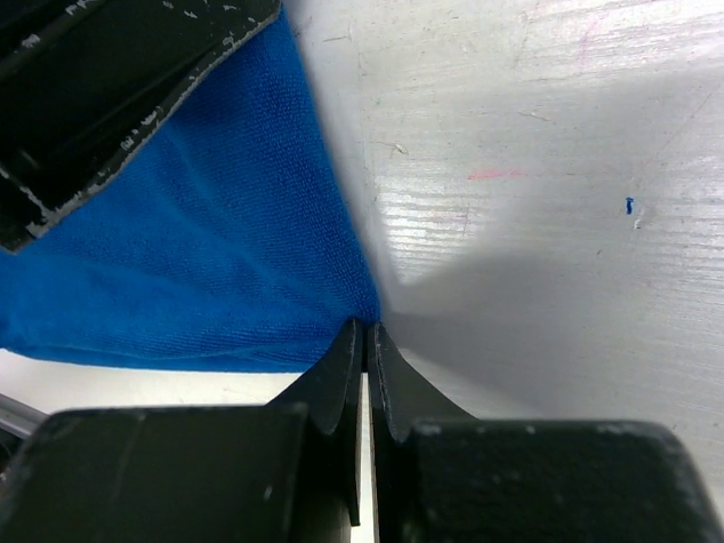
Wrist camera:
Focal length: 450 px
* **Distance (the blue towel seen at (225, 225), the point at (109, 164)):** 7.5 centimeters
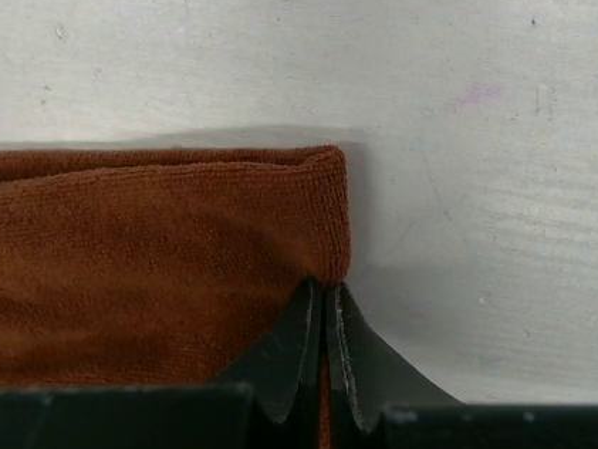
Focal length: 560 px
* **Distance (the point at (68, 330), the brown towel seen at (77, 262)):** 2.3 centimeters
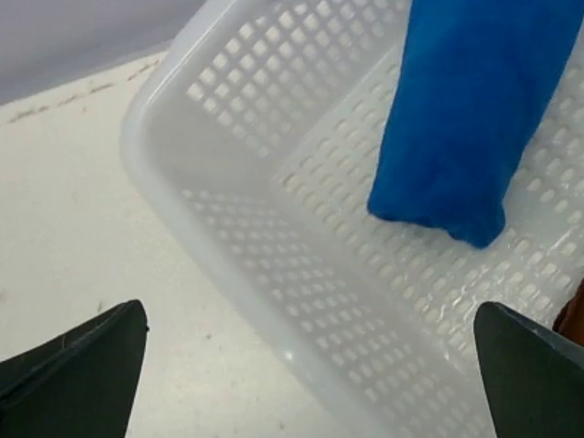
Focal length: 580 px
* **Distance (the blue towel seen at (485, 70), the basket seen at (136, 144)):** 17.5 centimeters
